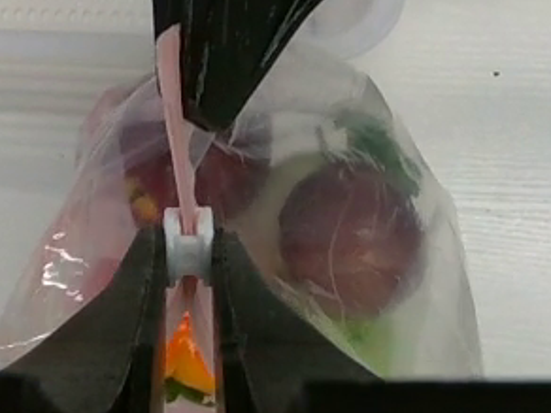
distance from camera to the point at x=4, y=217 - 44.7 centimetres
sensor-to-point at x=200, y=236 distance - 14.2 centimetres
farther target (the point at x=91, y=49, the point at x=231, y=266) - the point at x=91, y=49
